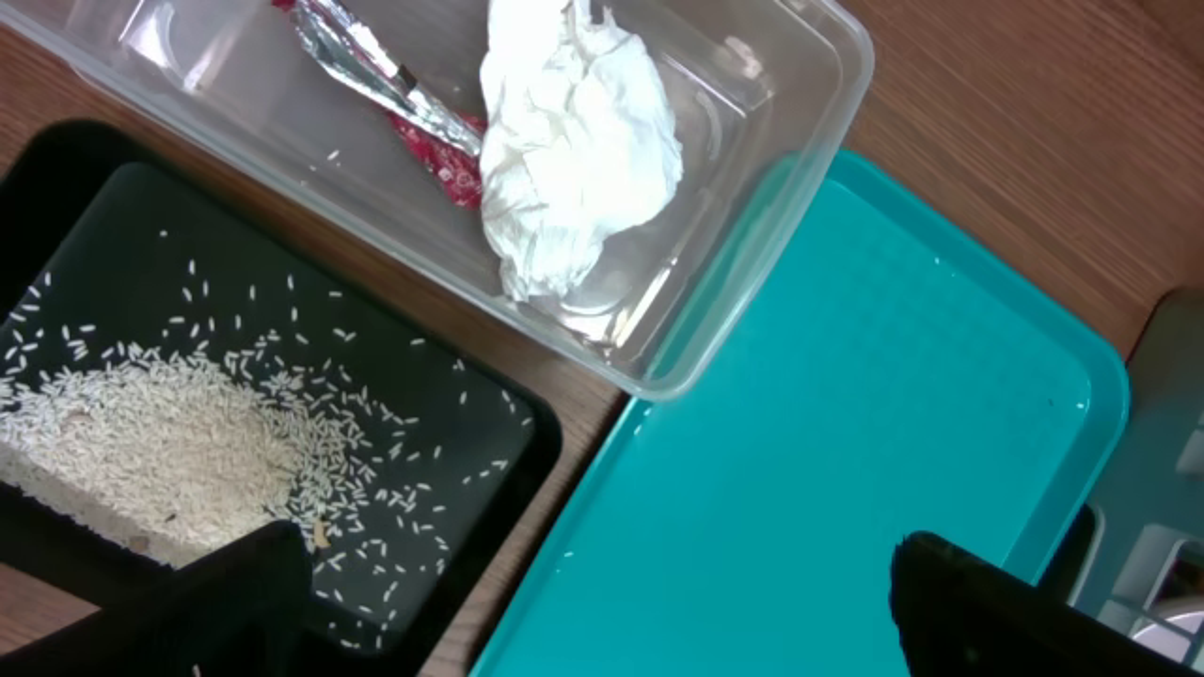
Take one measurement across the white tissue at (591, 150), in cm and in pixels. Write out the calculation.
Real size ≈ 10.0 cm
Opposite edges: (482, 150), (680, 150)
Size in pixels = 680 − 482 = 198 px
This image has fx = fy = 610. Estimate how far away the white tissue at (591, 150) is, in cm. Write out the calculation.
Distance from the camera = focal length × real size / size in pixels = 610 × 10.0 / 198 = 30.8 cm
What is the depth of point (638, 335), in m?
0.351
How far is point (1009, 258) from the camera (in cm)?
40.0
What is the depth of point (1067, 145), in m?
0.403
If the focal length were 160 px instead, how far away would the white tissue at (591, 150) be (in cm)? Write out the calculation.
Distance from the camera = focal length × real size / size in pixels = 160 × 10.0 / 198 = 8.1 cm
